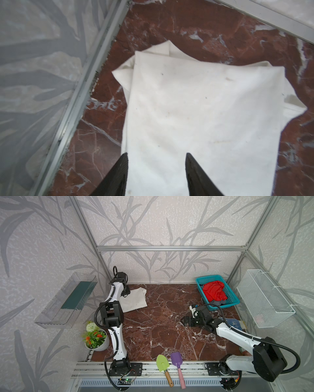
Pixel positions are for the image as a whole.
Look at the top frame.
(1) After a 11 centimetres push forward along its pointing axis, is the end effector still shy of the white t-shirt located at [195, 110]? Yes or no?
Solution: No.
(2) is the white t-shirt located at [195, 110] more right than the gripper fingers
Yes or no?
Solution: Yes.
